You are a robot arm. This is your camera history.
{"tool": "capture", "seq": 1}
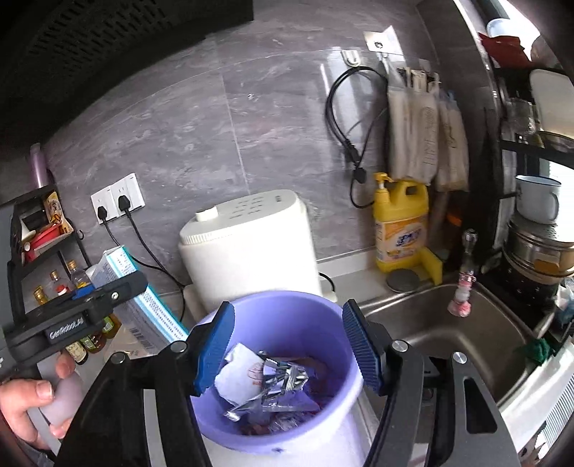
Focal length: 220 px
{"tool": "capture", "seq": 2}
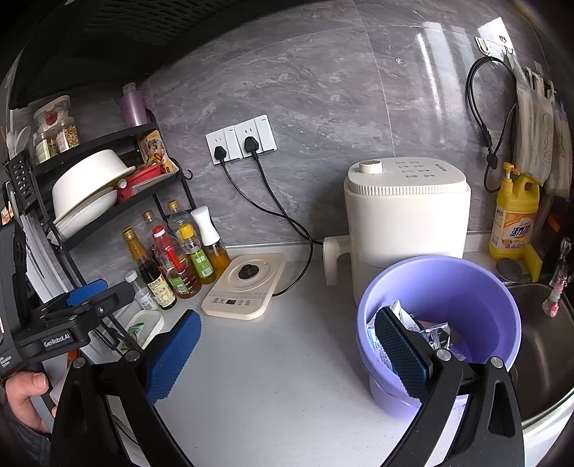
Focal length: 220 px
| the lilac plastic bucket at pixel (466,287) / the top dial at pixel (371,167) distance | 22.5 centimeters |
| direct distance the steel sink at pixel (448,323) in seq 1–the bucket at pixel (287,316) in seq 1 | 45.6 centimeters |
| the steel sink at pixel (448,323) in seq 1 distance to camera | 43.0 centimeters |
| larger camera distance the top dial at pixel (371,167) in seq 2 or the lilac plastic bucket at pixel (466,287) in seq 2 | The top dial |
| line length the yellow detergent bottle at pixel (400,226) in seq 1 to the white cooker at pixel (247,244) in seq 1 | 35.3 centimeters |
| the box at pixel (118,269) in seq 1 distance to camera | 14.1 centimeters |
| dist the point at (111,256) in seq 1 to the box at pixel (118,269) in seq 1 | 1.2 centimeters |
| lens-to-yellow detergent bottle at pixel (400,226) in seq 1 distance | 44.7 centimeters |
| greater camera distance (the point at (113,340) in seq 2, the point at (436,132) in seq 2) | The point at (113,340) in seq 2 |
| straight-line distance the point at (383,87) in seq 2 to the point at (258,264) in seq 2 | 53.2 centimeters |
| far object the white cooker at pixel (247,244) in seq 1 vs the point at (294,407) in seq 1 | The white cooker at pixel (247,244) in seq 1 |
